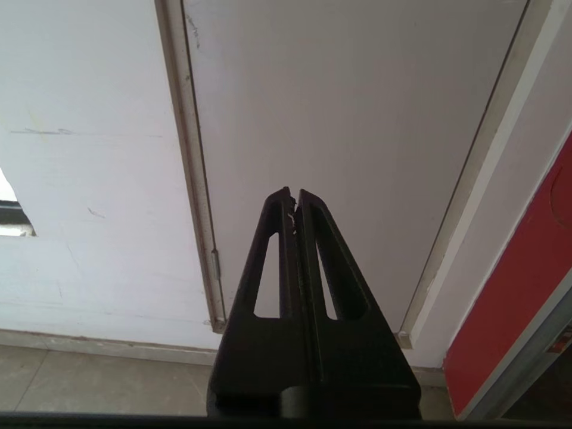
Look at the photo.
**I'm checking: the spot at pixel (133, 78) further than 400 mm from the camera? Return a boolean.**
true

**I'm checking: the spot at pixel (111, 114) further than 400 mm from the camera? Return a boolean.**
true

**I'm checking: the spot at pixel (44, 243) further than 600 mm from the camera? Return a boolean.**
true

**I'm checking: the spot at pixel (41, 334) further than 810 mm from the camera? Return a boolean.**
true

